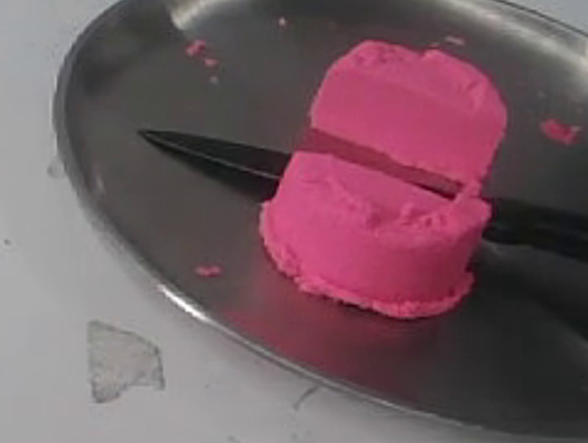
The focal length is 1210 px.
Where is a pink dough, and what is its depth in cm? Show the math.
Location: (359, 236)
Edge pixels: (263, 209), (465, 263)
Apparent size = sqrt((465 - 263)^2 + (263 - 209)^2) = 209 px
Real size ≈ 6.3 cm
Distance = focal length * real size / apparent size = 1210 * 6.3 / 209 = 36.5 cm
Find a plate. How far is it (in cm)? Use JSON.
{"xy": [557, 347], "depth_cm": 35.9}
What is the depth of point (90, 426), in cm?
30.3
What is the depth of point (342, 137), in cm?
37.6
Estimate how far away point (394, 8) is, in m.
0.503
